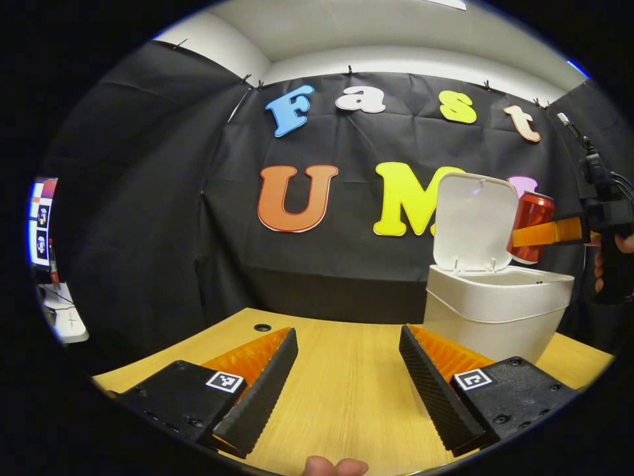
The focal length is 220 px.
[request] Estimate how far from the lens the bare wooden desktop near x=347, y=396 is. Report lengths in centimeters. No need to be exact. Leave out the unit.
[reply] 26
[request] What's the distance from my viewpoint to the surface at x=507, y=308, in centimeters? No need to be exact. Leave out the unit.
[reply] 13
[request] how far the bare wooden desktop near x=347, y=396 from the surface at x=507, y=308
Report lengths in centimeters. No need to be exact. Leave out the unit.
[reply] 30
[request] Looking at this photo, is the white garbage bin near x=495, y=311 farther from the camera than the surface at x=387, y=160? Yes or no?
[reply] no
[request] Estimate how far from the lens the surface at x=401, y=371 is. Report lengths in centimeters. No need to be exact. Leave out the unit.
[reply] 33
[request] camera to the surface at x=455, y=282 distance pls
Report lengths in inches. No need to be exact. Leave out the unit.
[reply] 8
